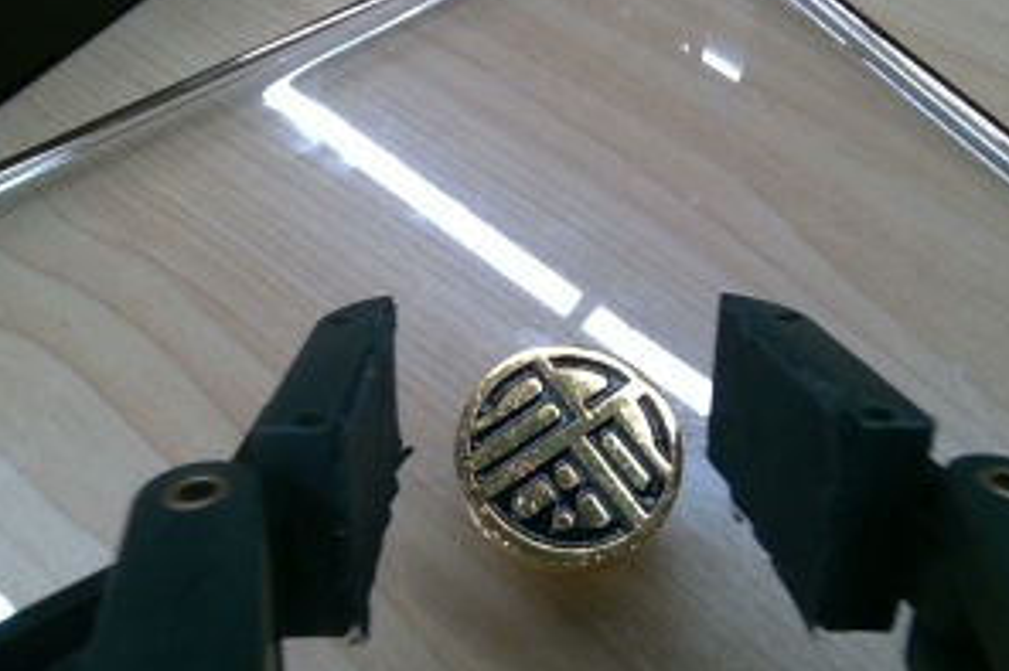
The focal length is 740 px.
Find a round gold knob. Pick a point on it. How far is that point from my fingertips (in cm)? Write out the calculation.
Where the fingertips would meet: at (551, 356), depth ~ 11.2 cm
Round gold knob: at (567, 444), depth ~ 10.8 cm
Ahead = object depth - fingertip depth = 10.8 - 11.2 = -0.4 cm
Right of the fingertips ~ 0.2 cm
Down from the fingertips ~ 1.2 cm
Total distance = sqrt(ahead**2 + right**2 + down**2) = sqrt((-0.4)**2 + 0.2**2 + 1.2**2) = 1.3 cm
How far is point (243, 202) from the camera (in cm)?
16.6
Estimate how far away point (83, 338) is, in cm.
15.0
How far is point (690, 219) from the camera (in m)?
0.159
